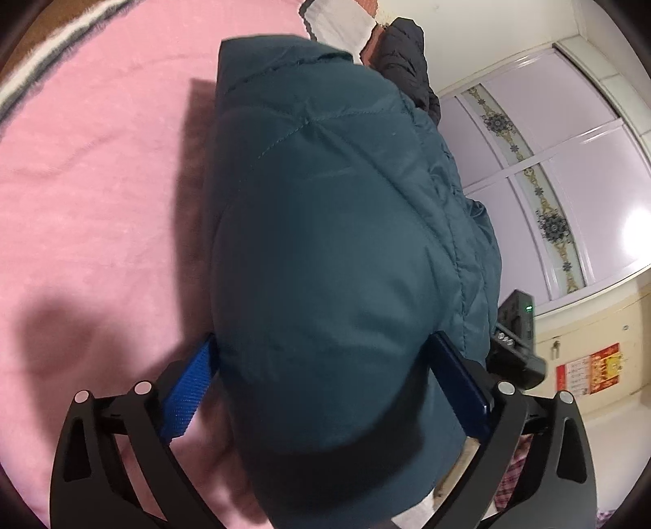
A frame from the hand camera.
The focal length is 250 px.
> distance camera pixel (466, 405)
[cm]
Somewhere near 6.4 cm.
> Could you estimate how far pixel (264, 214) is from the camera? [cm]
8.5 cm or so.
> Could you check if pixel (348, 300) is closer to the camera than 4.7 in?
yep
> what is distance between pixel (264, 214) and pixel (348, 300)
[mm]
Roughly 41 mm in a straight line.
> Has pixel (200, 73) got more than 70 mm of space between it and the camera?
yep
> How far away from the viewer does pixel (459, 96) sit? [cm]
It's roughly 141.6 cm from the lens.
